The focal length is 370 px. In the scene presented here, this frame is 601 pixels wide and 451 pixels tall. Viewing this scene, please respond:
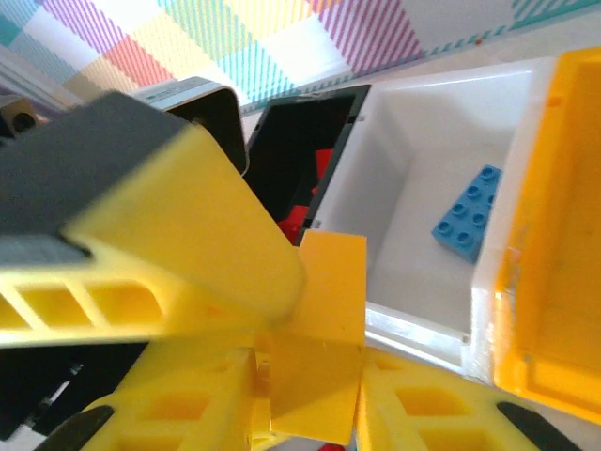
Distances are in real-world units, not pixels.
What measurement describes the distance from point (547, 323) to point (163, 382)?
0.228m

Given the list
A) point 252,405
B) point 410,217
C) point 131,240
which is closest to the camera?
point 131,240

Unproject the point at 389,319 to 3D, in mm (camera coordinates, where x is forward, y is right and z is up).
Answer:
(238, 60, -60)

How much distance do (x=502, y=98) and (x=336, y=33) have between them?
0.760ft

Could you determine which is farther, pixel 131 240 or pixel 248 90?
pixel 248 90

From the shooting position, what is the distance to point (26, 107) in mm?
99

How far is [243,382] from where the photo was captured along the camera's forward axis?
7.5 cm

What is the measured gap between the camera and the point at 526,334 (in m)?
0.190

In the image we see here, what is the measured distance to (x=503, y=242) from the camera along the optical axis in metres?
0.176

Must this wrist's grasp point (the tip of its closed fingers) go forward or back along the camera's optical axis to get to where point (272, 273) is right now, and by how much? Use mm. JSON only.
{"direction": "back", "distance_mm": 25}

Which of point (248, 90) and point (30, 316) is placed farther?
point (248, 90)

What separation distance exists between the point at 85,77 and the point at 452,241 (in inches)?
25.58

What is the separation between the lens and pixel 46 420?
0.338 ft

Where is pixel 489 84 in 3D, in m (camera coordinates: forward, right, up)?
(0.234, 0.124, 0.091)

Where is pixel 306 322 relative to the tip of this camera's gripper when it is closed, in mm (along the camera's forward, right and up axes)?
(-15, 1, 15)

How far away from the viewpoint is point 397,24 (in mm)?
378

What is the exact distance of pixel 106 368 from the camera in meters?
0.113

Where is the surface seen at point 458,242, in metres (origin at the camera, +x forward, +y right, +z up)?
(0.247, 0.109, -0.011)

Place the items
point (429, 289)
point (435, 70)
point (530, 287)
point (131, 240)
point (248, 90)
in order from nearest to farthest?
point (131, 240), point (530, 287), point (429, 289), point (435, 70), point (248, 90)

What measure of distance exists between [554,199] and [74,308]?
0.220m

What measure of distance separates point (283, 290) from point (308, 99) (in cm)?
28.7

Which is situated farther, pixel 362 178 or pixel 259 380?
pixel 362 178

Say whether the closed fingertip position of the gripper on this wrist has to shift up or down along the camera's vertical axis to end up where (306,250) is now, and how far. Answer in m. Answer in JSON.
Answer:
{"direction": "up", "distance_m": 0.029}

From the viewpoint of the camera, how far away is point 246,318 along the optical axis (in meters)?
0.064

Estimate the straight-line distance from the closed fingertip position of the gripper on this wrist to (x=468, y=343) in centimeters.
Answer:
14.2

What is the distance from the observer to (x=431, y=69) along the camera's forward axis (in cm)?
38.0

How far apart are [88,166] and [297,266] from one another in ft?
0.135
